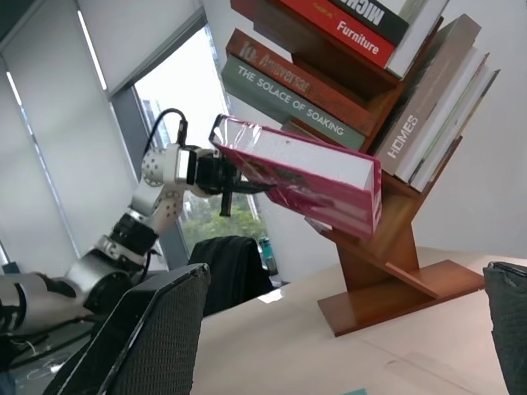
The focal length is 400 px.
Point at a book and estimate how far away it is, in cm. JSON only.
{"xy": [247, 84], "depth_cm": 49.2}
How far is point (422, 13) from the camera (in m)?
0.484
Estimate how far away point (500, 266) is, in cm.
9.5
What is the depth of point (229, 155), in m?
0.452
